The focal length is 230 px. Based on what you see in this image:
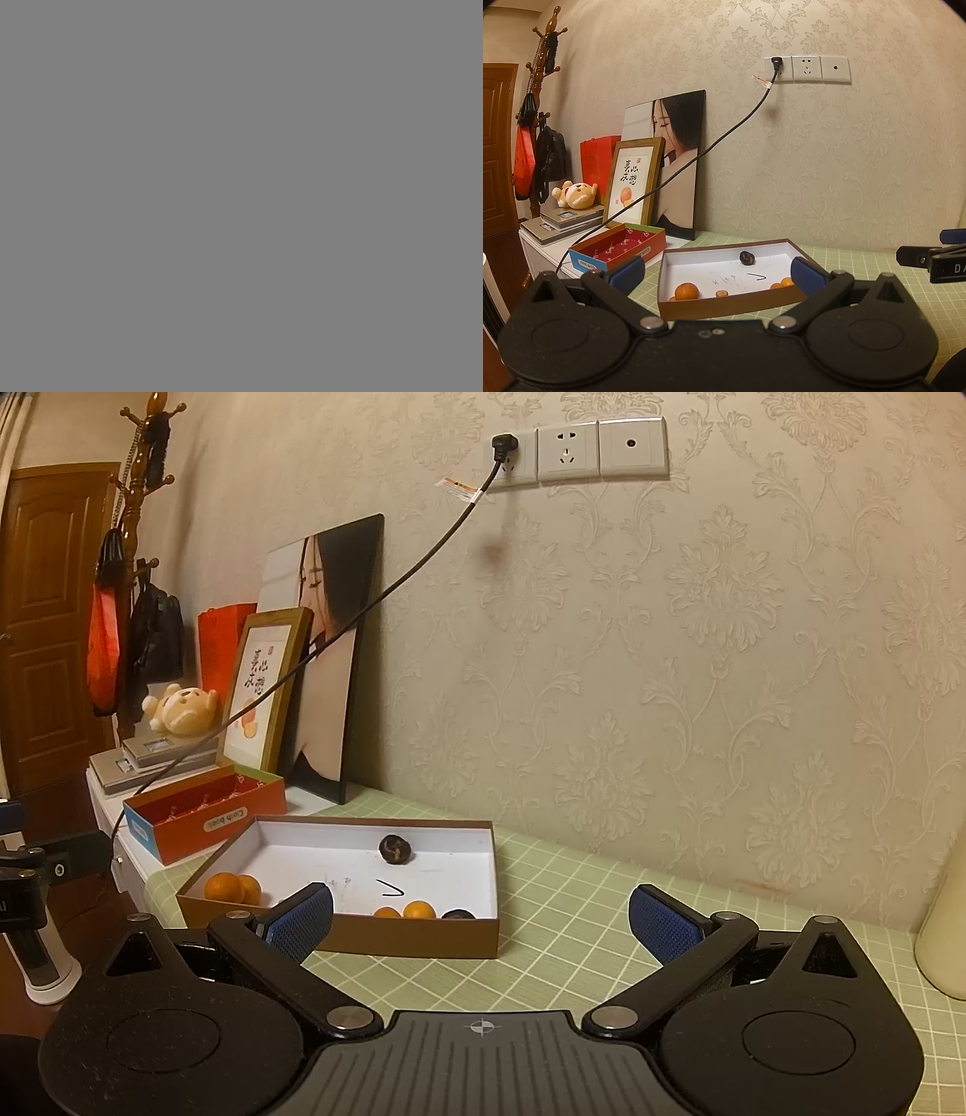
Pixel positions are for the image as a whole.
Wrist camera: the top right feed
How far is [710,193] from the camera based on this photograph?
765mm

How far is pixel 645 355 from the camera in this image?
0.150ft

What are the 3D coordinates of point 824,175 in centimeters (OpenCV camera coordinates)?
(30.0, -8.6, 59.6)

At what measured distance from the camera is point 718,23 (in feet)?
1.98

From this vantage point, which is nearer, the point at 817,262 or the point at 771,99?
the point at 817,262

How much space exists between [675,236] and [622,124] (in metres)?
0.56

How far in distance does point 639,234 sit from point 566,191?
19.01 inches

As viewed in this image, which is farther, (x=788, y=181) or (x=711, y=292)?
(x=788, y=181)

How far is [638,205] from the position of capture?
738 mm

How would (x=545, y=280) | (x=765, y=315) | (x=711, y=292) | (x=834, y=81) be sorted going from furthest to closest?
(x=834, y=81)
(x=711, y=292)
(x=765, y=315)
(x=545, y=280)

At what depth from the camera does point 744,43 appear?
1.937ft

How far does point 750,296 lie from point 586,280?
0.33m

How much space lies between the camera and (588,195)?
2.764 ft

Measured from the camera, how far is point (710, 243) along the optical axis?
2.253 ft

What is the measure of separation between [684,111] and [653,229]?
15.83 inches

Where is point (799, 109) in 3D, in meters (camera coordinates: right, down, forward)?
(0.232, -0.279, 0.580)

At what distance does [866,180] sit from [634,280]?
0.64 meters

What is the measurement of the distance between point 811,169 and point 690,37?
638 millimetres

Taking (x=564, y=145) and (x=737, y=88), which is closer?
(x=737, y=88)

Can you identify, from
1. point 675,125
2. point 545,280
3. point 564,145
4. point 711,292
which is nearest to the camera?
point 545,280

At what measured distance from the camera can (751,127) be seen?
2.145 ft

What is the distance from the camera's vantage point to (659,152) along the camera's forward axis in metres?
0.73

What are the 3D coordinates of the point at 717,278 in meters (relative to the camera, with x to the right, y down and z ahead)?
(-0.007, 0.164, 0.487)
